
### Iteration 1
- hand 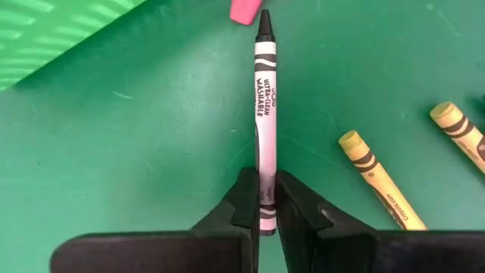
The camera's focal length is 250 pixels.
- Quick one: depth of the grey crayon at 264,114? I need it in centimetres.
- roughly 9.2 centimetres
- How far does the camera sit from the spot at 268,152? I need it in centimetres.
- roughly 9.4 centimetres
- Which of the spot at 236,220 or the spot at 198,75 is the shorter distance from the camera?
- the spot at 236,220
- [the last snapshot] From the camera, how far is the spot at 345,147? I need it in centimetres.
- roughly 9.4 centimetres
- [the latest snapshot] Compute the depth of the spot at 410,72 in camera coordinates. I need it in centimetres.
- roughly 9.2 centimetres

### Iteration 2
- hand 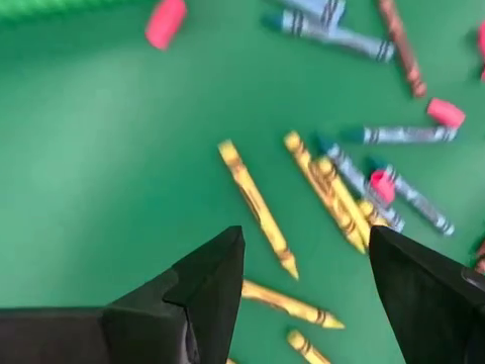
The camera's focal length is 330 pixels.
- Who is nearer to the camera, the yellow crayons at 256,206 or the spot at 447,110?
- the yellow crayons at 256,206
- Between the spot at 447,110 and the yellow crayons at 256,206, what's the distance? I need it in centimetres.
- roughly 16.2 centimetres
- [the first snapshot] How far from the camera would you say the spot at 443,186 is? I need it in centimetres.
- roughly 9.9 centimetres
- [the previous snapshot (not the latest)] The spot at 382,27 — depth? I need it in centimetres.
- roughly 9.0 centimetres

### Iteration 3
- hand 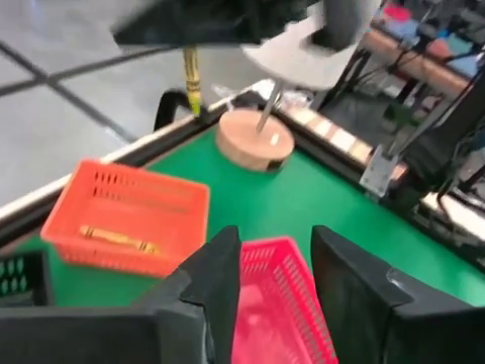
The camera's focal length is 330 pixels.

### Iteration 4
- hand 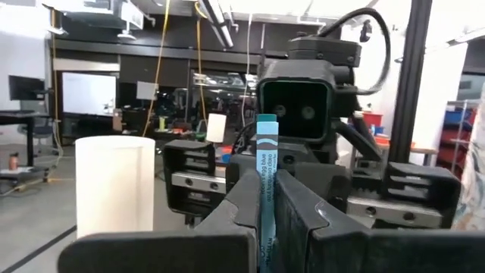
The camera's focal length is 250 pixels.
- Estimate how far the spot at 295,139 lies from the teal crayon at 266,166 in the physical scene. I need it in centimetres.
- roughly 8.3 centimetres
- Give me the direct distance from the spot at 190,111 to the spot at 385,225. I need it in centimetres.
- roughly 367.5 centimetres
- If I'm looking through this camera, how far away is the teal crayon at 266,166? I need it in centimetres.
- roughly 10.3 centimetres
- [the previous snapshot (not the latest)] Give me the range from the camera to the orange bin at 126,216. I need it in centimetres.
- roughly 40.6 centimetres
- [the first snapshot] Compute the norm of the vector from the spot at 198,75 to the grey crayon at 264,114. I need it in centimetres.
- roughly 2.9 centimetres
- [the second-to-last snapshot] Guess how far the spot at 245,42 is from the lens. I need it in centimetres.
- roughly 22.3 centimetres
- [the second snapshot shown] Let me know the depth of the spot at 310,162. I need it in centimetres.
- roughly 20.0 centimetres
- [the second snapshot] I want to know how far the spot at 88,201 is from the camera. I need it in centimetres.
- roughly 16.6 centimetres
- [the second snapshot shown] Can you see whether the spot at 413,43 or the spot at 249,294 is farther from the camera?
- the spot at 413,43
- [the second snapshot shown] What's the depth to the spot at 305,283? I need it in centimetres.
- roughly 20.5 centimetres
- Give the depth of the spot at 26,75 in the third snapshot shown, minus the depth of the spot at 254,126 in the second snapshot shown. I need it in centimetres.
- 151.7 centimetres
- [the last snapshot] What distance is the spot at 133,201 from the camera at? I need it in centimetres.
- roughly 49.3 centimetres
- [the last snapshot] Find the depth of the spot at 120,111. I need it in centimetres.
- roughly 350.7 centimetres
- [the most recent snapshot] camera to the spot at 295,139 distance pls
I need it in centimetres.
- roughly 18.1 centimetres
